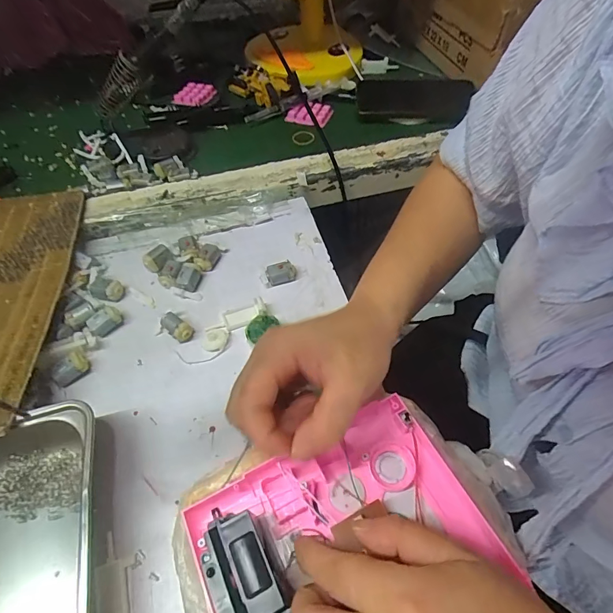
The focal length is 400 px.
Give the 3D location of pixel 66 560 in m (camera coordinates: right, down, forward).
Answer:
(-0.162, 0.171, 0.268)

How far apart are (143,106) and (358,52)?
0.359 m

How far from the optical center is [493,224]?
35.2 cm

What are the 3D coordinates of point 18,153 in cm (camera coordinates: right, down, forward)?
(-38.9, -20.6, 53.6)

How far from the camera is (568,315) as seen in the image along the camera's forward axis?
226mm

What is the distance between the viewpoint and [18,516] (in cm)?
28.1

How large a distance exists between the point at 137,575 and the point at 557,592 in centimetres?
30.6

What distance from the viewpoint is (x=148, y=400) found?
338 millimetres

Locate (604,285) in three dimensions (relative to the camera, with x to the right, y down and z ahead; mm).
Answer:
(157, -11, 209)

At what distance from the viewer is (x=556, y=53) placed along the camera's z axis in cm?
22.1

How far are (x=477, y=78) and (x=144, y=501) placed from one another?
67.0 centimetres

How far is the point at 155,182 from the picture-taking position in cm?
48.3

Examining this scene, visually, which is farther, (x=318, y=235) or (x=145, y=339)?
(x=318, y=235)

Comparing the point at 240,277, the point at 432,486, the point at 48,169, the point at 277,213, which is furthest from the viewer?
the point at 48,169

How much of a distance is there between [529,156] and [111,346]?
0.369m

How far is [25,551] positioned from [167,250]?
0.901 feet

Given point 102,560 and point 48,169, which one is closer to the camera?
point 102,560

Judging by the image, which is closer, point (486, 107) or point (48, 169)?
point (486, 107)

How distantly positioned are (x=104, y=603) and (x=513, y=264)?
1.159ft

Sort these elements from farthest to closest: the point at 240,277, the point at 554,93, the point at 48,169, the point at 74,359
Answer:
the point at 48,169 → the point at 240,277 → the point at 74,359 → the point at 554,93

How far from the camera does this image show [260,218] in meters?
0.454

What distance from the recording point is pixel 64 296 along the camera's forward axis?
38.3 centimetres

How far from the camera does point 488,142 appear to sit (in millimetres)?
303
